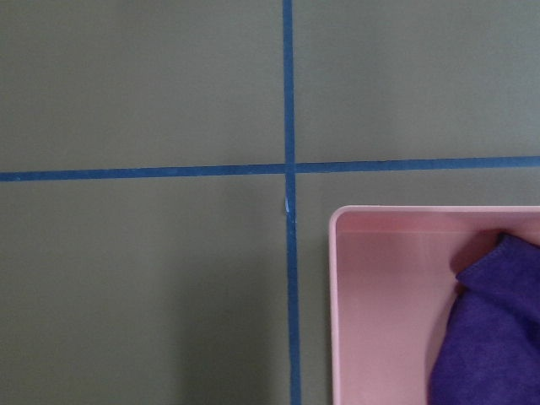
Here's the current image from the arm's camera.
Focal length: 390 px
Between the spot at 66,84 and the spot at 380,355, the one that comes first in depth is the spot at 380,355.
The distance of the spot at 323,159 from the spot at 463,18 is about 204 mm.
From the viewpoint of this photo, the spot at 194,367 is 371 mm away.
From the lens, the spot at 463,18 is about 397 mm away.
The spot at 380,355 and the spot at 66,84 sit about 426 mm from each other.
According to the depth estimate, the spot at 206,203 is 393 mm from the camera.
